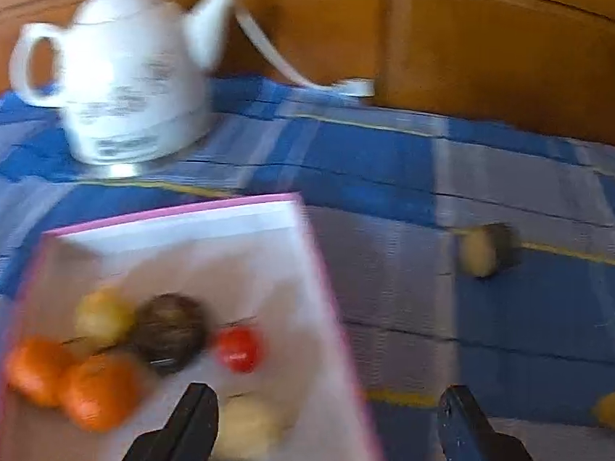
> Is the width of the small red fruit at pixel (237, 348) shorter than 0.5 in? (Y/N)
N
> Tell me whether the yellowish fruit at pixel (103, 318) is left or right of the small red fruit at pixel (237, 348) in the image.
left
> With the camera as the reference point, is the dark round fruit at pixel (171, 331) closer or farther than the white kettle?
closer
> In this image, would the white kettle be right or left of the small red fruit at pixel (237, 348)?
left
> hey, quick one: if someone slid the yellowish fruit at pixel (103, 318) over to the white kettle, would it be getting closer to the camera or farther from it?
farther
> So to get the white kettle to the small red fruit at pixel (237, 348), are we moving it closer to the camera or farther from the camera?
closer
